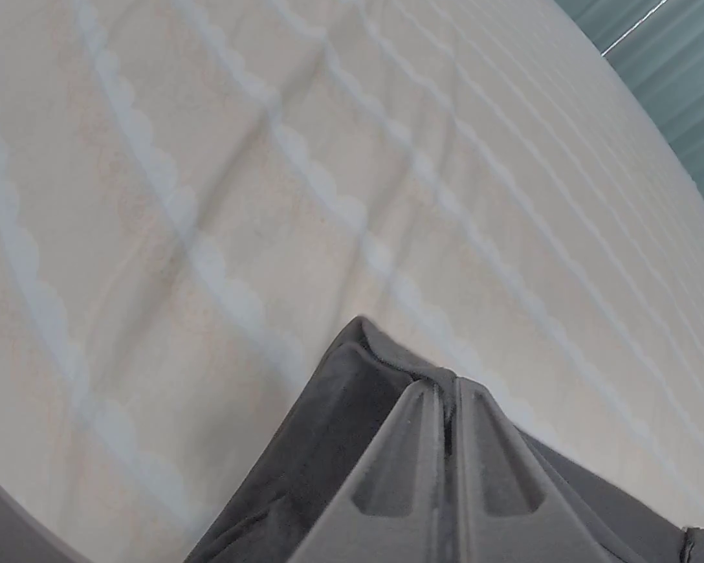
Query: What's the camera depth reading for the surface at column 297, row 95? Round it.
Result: around 0.20m
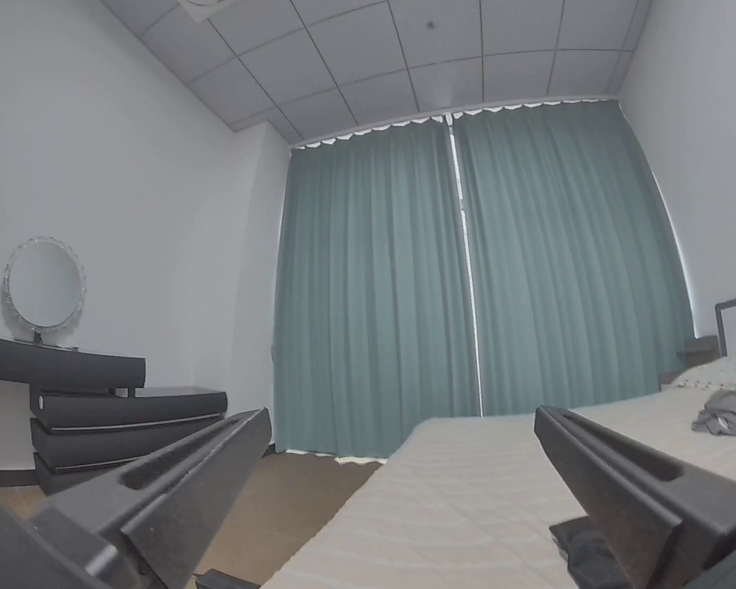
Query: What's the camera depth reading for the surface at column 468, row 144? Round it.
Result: around 2.22m
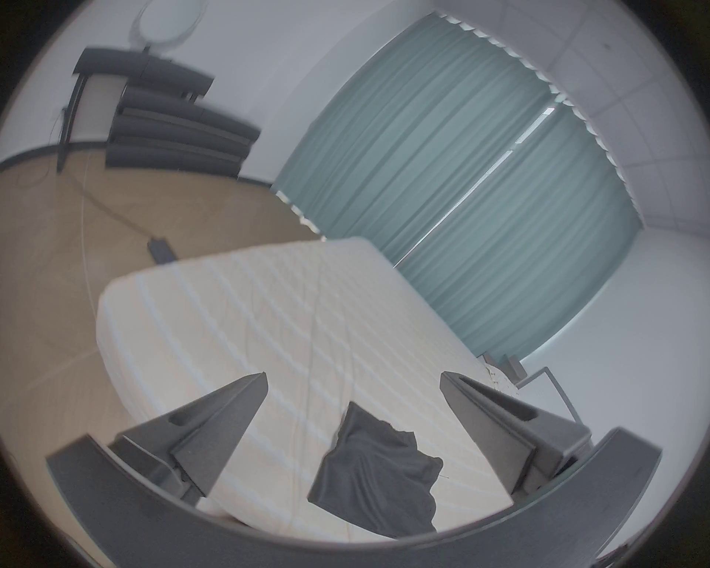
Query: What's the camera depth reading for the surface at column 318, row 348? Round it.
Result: around 0.42m
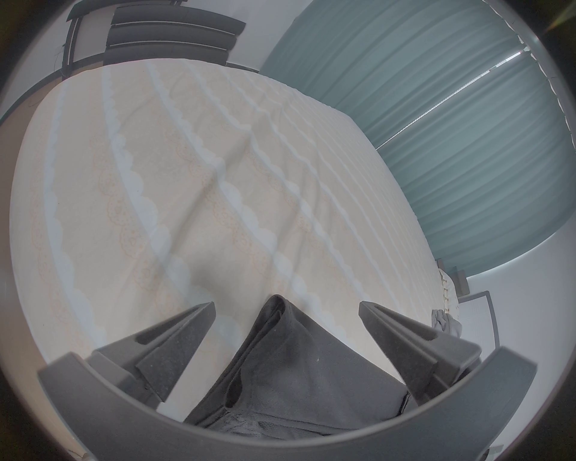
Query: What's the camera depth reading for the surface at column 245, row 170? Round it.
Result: around 0.16m
